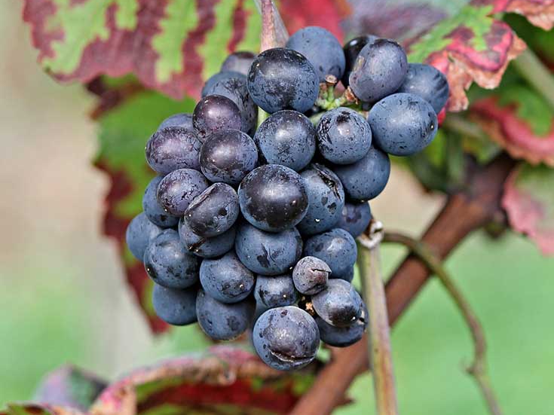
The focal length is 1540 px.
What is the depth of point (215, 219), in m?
0.301
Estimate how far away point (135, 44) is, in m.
0.415
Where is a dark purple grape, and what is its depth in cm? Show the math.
Pixel: (282, 80)
Endpoints: (249, 70), (318, 93)
Span in the image = √((318 - 249)² + (93 - 70)²) = 73 px
True span ≈ 1.5 cm
Depth = focal length · true span / span in the image = 1540 · 1.5 / 73 = 31.6 cm
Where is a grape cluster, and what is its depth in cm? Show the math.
Pixel: (280, 189)
Endpoints: (199, 321), (372, 37)
Span in the image = √((372 - 199)² + (321 - 37)²) = 333 px
True span ≈ 6.7 cm
Depth = focal length · true span / span in the image = 1540 · 6.7 / 333 = 31.0 cm
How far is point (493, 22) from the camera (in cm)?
38.2
